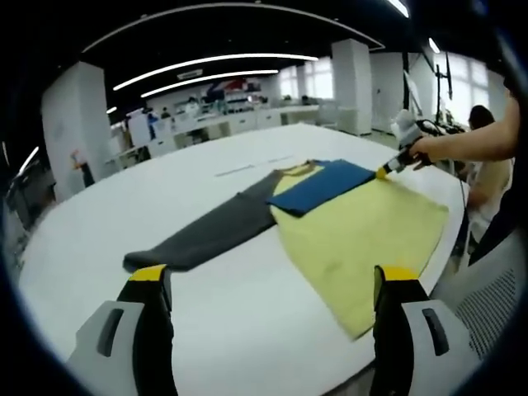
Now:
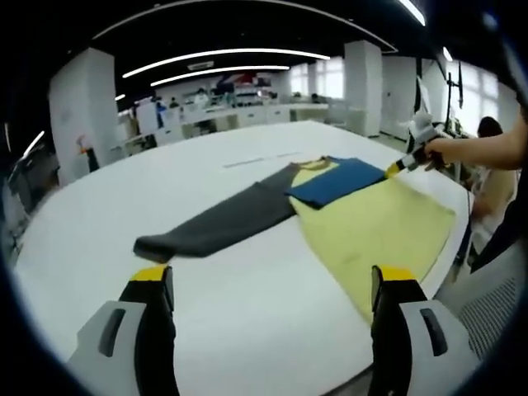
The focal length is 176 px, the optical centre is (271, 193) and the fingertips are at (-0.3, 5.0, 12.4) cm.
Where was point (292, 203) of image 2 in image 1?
[272, 212]
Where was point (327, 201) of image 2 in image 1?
[309, 208]
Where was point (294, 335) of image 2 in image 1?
[279, 345]
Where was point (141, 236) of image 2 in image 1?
[129, 252]
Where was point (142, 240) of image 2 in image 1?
[130, 256]
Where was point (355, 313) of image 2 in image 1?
[336, 325]
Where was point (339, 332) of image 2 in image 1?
[322, 343]
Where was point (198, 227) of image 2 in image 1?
[183, 240]
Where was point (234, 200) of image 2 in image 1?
[218, 211]
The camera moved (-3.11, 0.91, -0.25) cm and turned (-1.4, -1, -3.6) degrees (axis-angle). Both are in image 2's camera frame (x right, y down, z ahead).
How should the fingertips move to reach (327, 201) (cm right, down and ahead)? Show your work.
In image 1: (309, 208)
Lens distortion: small
Without the rotation = (309, 208) rotated by (1.4, 1, 3.6) degrees = (311, 206)
Disparity in x = 311 - 327 = -16 px
Pixels from centre = 311 - 271 = 40 px
Depth = (focal length * move right - pixels from centre * move ahead) / disparity = (176 * (-3.11) - 40 * (-0.25)) / (-16) = (-547.36 - (-10)) / (-16) = -537.36 / (-16) = 33.6 cm
Right of the camera: about 11.1 cm
Down from the camera: about 1.6 cm
From the fingertips = (right, down, depth) - fingertips = (11.1, 1.6, 33.6) - (-0.3, 5.0, 12.4) = (11.4, -3.4, 21.2) cm
Would closing now pinch that exact spot? no
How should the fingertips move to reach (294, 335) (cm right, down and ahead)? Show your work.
In image 1: (279, 345)
Lens distortion: too large to triangulate
Depth: about 14.0 cm
Right of the camera: about 2.5 cm
Down from the camera: about 15.1 cm
From the fingertips = (right, down, depth) - fingertips = (2.5, 15.1, 14.0) - (-0.3, 5.0, 12.4) = (2.8, 10.1, 1.6) cm
Would closing now pinch that exact spot? no
